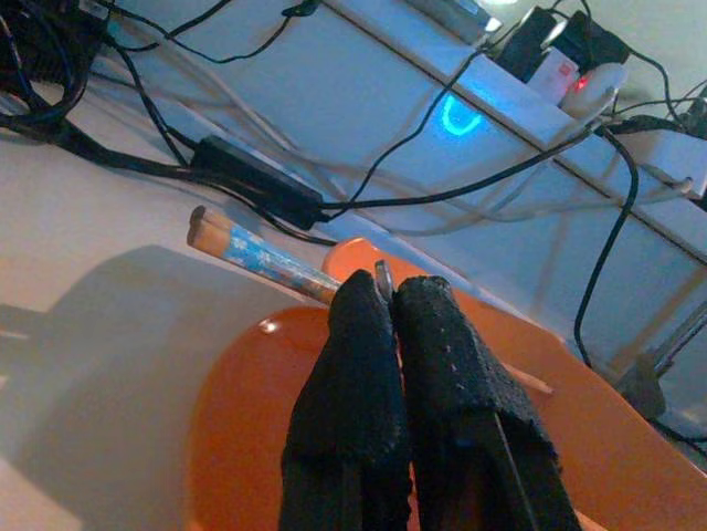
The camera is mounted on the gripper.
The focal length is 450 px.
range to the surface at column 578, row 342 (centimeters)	48.5
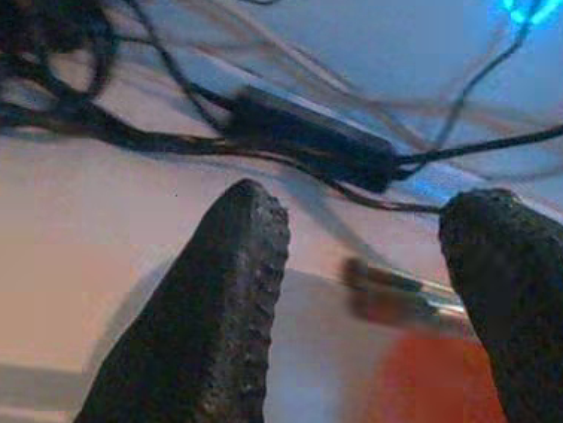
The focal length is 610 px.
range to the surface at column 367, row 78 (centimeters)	46.8
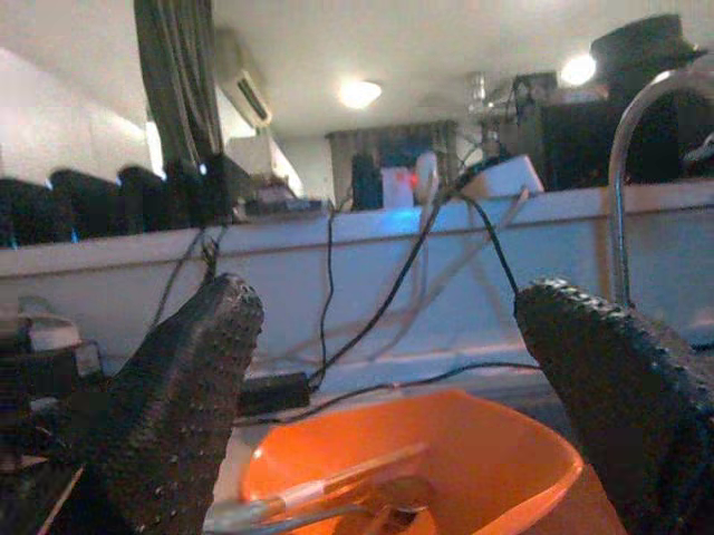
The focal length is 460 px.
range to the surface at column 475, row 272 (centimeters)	59.5
